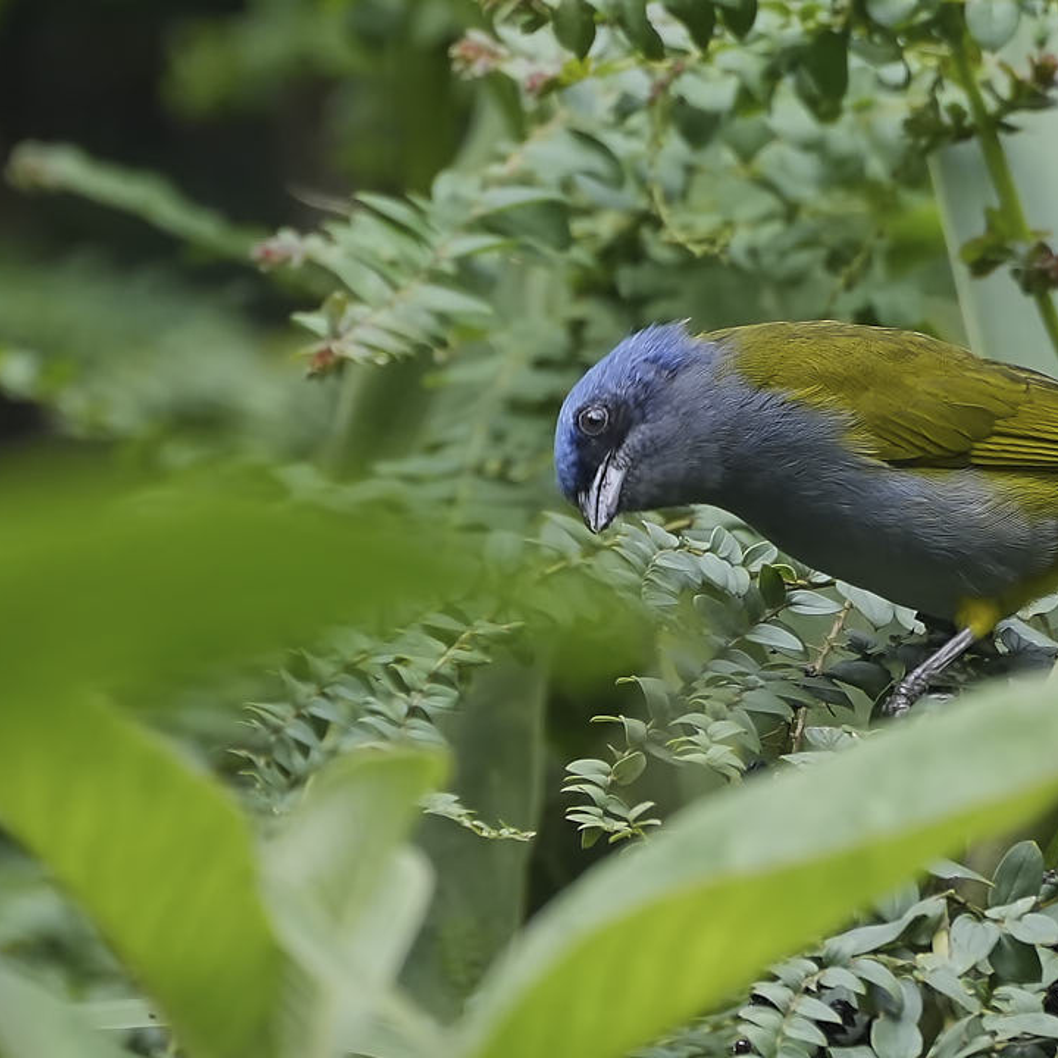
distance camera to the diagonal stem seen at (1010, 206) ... 0.533 metres.
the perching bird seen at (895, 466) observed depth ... 0.534 metres.
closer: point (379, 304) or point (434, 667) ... Point (434, 667).
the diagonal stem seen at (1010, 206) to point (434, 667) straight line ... 0.179 metres.
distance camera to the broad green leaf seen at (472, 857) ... 0.470 metres.
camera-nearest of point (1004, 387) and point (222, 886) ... Point (222, 886).
